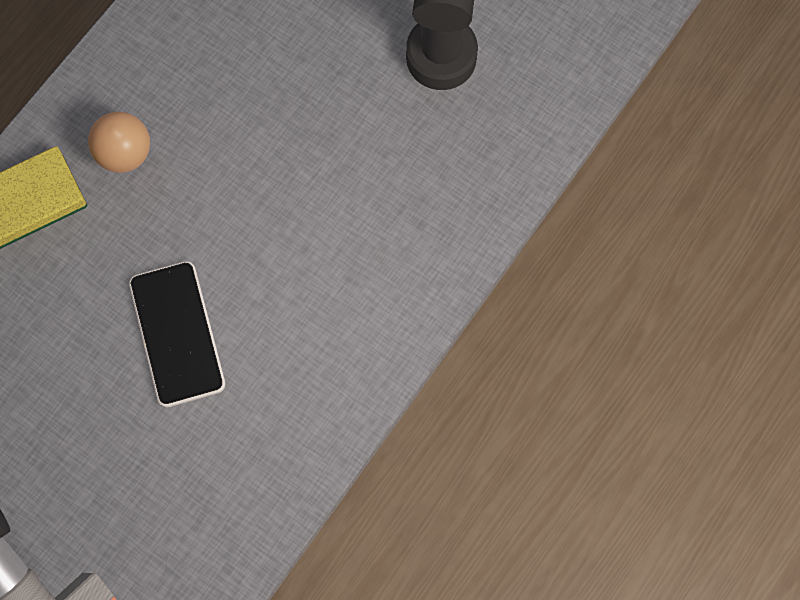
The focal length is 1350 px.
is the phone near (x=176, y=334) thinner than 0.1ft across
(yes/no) No.
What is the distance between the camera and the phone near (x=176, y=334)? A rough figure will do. Approximately 5ft.
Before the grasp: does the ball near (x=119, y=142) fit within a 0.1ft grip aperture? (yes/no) No.
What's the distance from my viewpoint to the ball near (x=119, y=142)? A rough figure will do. Approximately 5ft.
